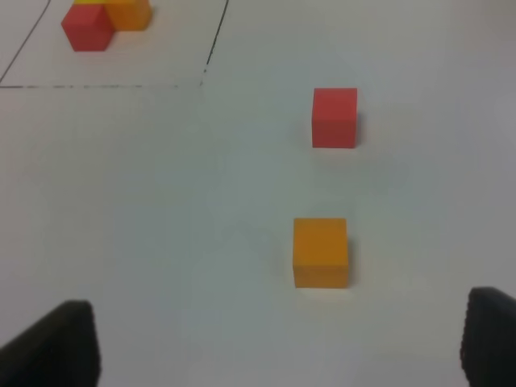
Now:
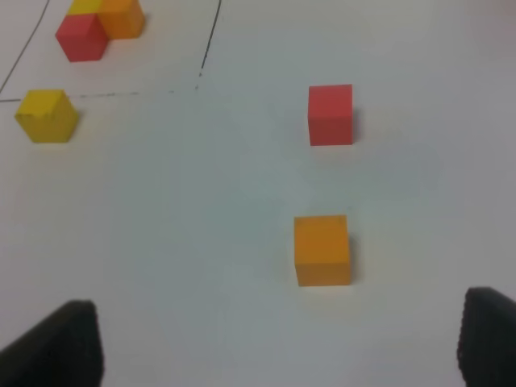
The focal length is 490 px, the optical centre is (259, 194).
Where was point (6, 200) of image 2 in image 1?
[5, 187]
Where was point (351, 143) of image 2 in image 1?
[353, 146]
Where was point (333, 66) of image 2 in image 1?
[338, 69]
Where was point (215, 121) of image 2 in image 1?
[218, 118]
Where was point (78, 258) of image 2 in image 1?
[76, 249]
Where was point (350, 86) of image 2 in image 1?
[355, 90]
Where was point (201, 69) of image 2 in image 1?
[207, 65]
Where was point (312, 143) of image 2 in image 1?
[314, 146]
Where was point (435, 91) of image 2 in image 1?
[439, 99]
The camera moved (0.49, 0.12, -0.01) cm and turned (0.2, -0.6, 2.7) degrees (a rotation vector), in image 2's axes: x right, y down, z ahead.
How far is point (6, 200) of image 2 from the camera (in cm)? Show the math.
In image 1: (5, 187)
Lens distortion: small
Corrected for the turn = (5, 187) rotated by (-0.2, 0.6, -2.7) degrees = (11, 201)
Shift in x = 11 - 6 = 5 px, too small to triangulate
Depth by eye ≈ 47.4 cm
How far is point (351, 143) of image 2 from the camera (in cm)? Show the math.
In image 1: (353, 146)
Lens distortion: small
Corrected for the turn = (353, 146) rotated by (-0.2, 0.6, -2.7) degrees = (356, 143)
Shift in x = 356 - 351 = 5 px, too small to triangulate
Depth by eye ≈ 46.9 cm
